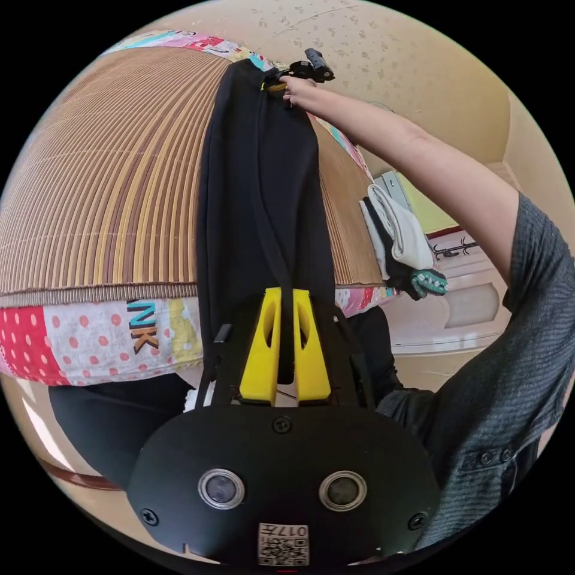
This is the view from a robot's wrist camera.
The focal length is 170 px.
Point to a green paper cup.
I can't see the green paper cup here.
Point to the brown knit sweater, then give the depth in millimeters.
This image doesn't seem to have a brown knit sweater in it.
